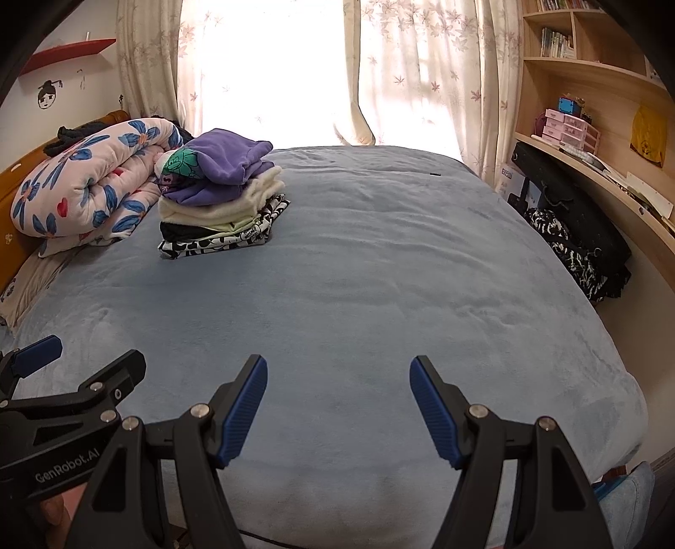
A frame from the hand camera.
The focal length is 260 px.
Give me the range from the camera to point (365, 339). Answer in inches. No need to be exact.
That's 15 inches.
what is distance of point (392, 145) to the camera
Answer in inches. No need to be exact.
Its depth is about 47 inches.
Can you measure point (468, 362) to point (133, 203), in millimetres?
1057 millimetres or so.
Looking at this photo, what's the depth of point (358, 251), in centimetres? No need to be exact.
Depth: 54 centimetres.
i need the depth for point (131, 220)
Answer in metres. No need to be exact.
About 0.66 metres.
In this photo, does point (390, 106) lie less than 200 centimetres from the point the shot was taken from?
yes
